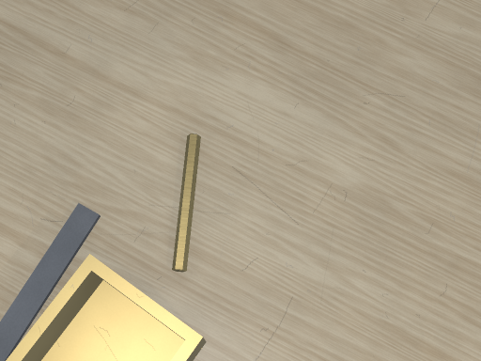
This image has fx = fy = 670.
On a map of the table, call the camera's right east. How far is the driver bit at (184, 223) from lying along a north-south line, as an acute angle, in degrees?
4 deg

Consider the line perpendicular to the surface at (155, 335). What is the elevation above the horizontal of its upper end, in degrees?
90 deg

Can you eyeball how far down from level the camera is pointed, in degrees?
73 deg

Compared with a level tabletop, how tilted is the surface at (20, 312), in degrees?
0 deg

